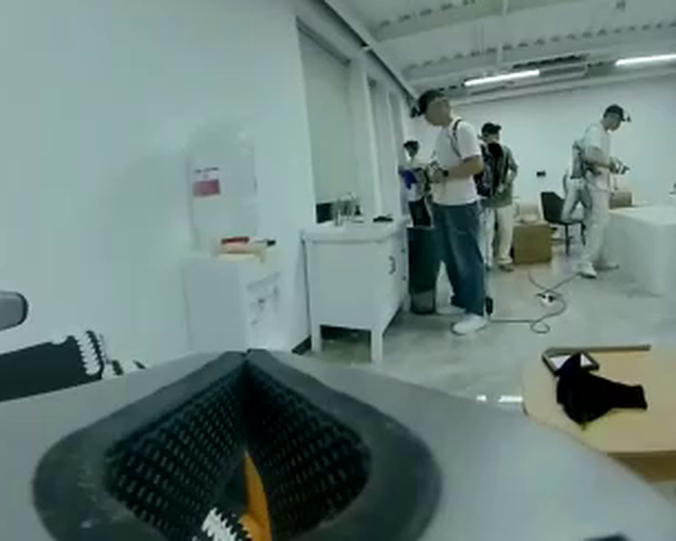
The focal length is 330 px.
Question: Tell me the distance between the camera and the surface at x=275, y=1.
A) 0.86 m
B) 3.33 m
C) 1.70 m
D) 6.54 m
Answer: C) 1.70 m

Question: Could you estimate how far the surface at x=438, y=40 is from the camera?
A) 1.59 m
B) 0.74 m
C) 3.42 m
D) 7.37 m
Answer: C) 3.42 m

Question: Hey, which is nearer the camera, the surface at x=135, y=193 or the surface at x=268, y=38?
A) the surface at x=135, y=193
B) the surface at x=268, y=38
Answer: A) the surface at x=135, y=193

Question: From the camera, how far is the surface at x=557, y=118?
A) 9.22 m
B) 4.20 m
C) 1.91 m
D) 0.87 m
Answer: B) 4.20 m

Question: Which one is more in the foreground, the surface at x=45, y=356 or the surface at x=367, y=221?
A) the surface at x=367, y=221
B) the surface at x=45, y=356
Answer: B) the surface at x=45, y=356

